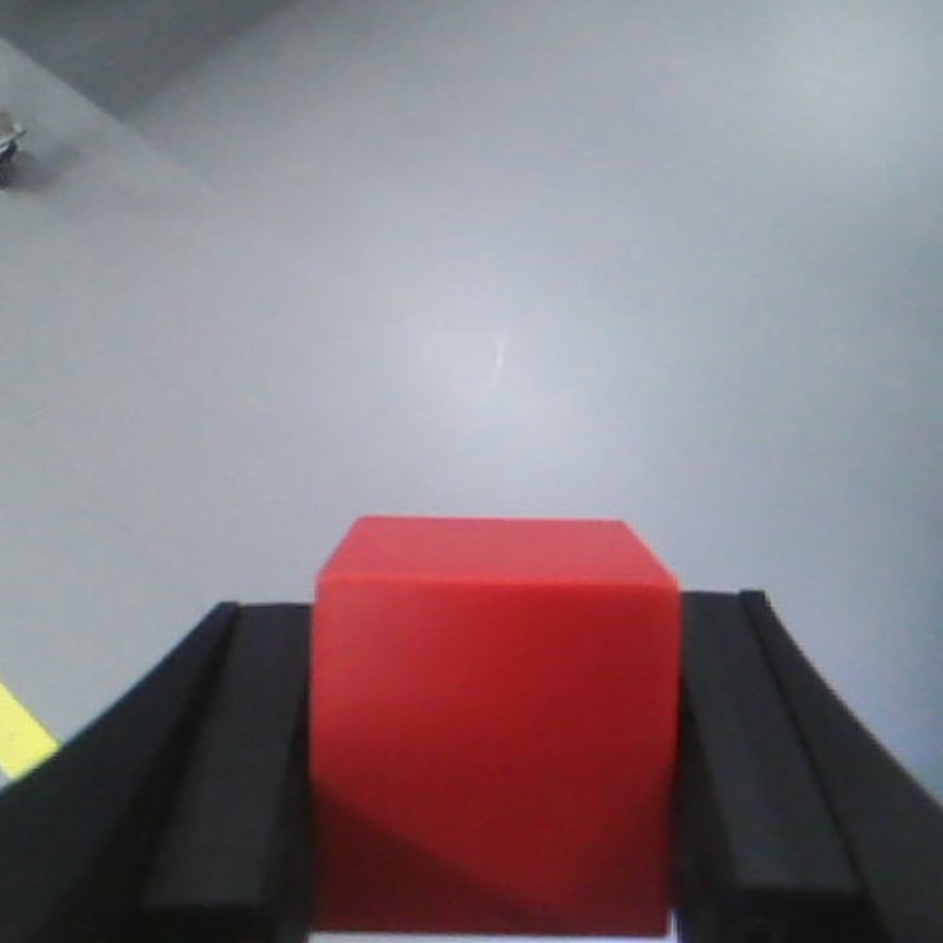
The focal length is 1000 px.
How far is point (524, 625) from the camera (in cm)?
10.7
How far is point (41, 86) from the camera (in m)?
1.589
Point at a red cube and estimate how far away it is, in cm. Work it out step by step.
Location: (497, 658)
Endpoints: (310, 722), (673, 729)
Size in pixels = sqrt((673 - 310)^2 + (729 - 722)^2) = 363 px
Actual size: about 3.8 cm
Distance = focal length * actual size / size in pixels = 1000 * 3.8 / 363 = 10.5 cm
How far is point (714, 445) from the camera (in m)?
1.272
